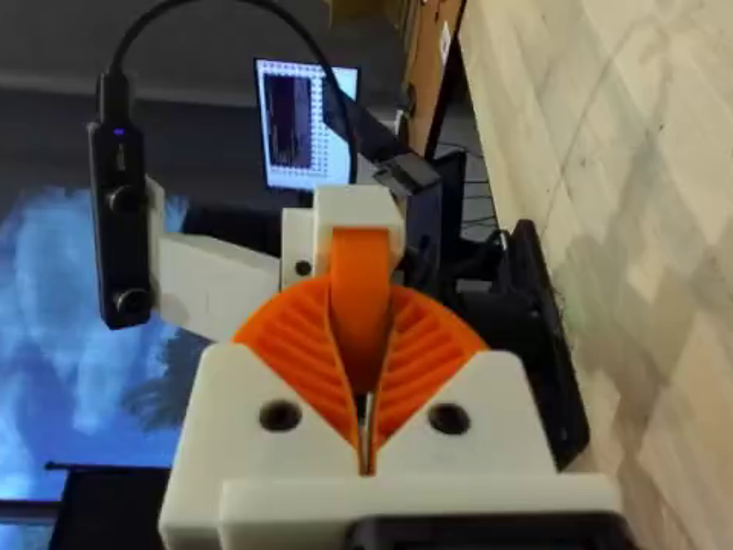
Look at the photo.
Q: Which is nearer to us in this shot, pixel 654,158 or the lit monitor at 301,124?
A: Pixel 654,158 is closest.
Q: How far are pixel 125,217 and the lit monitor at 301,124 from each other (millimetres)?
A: Just about 1758mm.
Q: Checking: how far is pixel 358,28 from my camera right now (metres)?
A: 2.241m or so.
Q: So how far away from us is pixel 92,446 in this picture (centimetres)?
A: The camera is 187.9cm from pixel 92,446.
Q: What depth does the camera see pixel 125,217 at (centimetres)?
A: About 30.3cm.
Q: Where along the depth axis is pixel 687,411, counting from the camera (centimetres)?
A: The camera is 27.0cm from pixel 687,411.
